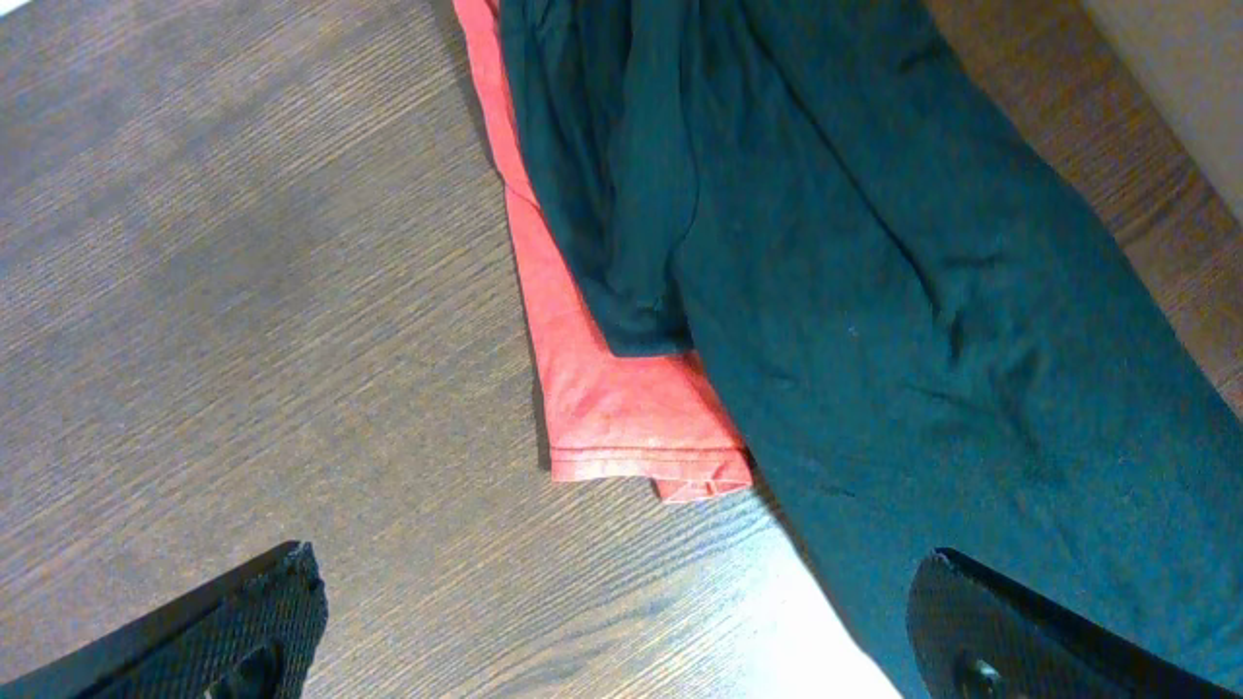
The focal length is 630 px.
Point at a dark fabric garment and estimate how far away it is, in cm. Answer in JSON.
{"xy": [812, 216], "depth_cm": 28.8}
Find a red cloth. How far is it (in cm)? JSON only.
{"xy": [636, 420], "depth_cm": 29.9}
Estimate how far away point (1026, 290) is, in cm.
29.2
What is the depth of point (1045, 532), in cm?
29.6
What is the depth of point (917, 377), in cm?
29.1
